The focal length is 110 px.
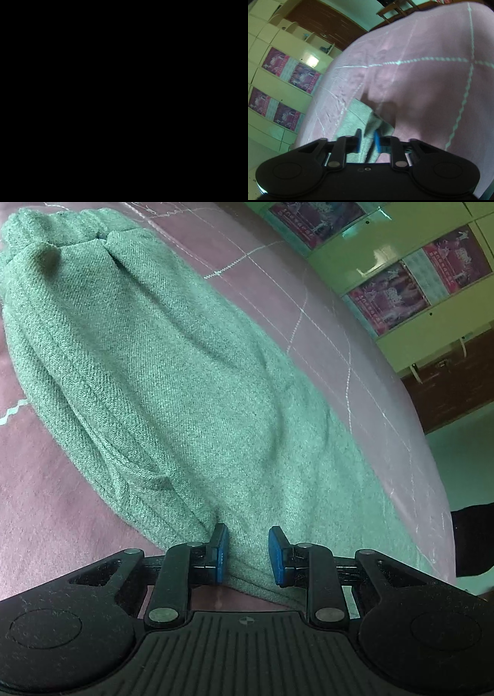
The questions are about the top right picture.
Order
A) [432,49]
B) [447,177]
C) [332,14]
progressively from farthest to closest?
[332,14] > [432,49] > [447,177]

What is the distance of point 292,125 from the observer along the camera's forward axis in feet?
5.57

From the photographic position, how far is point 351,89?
1.230 ft

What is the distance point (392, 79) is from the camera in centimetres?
21.4

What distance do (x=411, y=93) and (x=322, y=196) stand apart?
0.16 m

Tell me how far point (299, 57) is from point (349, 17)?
1624 millimetres

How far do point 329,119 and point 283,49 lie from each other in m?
1.88

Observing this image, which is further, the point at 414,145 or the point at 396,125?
the point at 396,125

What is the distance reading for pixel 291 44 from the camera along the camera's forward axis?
1.41m

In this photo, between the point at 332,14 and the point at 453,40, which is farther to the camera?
the point at 332,14

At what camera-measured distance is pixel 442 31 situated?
0.14m

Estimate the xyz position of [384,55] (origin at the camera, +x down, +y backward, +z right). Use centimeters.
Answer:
(-13.4, -28.1, 4.3)

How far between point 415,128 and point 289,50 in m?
2.12

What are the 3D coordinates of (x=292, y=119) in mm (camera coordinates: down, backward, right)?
(250, -1686, -1336)

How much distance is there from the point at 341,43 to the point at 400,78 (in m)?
2.54

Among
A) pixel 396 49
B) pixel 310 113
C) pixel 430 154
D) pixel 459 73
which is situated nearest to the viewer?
pixel 430 154

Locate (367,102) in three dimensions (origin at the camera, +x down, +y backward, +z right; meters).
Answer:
(-0.005, -0.248, -0.002)

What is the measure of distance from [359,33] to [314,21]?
112.6 centimetres

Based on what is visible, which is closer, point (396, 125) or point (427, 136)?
point (427, 136)

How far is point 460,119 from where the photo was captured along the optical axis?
3.56 inches

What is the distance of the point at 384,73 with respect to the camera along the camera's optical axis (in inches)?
9.62

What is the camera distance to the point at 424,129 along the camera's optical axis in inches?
4.80

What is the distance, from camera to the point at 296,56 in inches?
59.69
